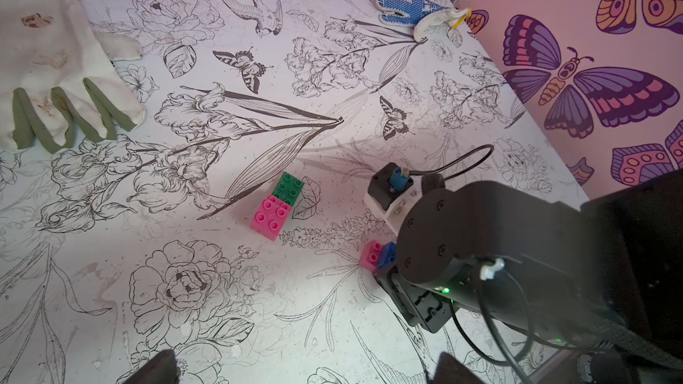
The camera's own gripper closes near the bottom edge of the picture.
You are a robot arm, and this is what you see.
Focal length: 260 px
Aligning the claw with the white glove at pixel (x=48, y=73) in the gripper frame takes 32 cm left and 9 cm up.
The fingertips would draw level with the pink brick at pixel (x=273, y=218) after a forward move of 19 cm.
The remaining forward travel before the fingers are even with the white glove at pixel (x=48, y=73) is 30 cm.
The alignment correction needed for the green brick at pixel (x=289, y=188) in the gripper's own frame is 2 cm left and 3 cm down.
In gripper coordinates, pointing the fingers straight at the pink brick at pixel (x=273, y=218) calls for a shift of 4 cm left and 4 cm down.
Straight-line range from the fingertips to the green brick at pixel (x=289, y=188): 26 cm.
